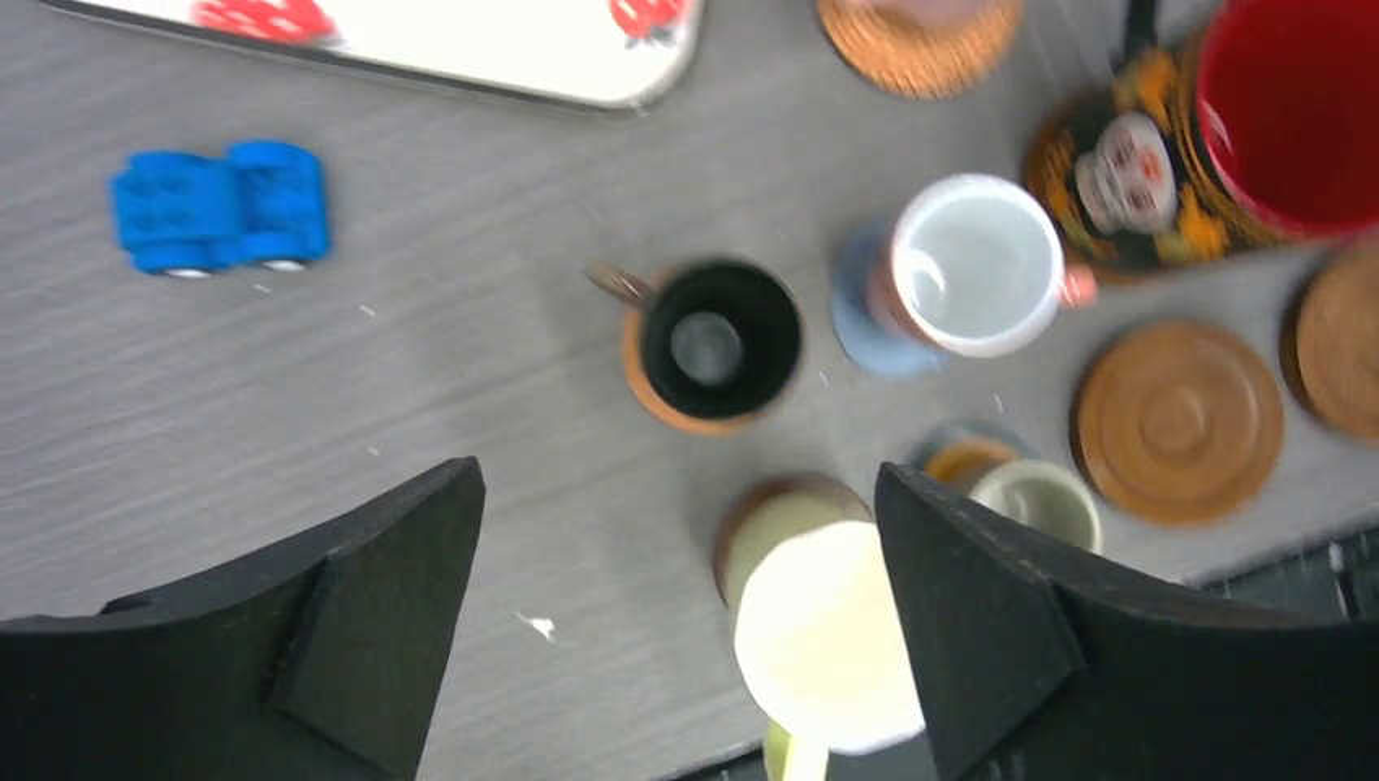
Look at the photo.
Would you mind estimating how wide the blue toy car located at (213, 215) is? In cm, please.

5.2cm.

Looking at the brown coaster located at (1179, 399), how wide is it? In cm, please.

11.2cm.

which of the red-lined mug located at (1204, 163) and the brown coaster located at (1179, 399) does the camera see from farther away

The brown coaster.

